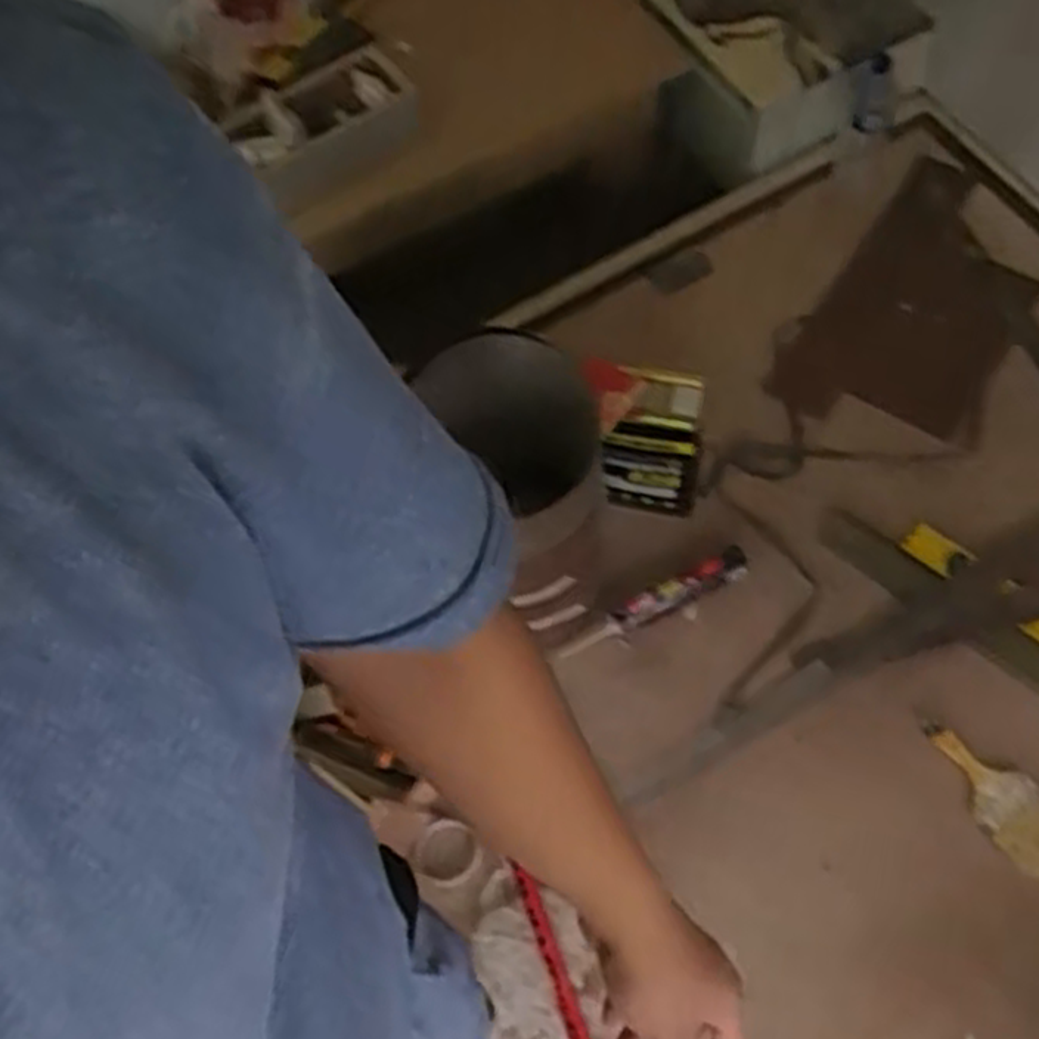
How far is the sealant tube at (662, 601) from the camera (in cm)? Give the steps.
Opposite edges: (556, 655), (746, 557)
Physical span ≈ 30.4 cm
Span in the image = √((746 - 556)² + (655 - 557)²) = 214 px
Focal length ≈ 1110 px
Distance from the camera = focal length × physical span / span in the image = 1110 × 30.4 / 214 = 157.7 cm
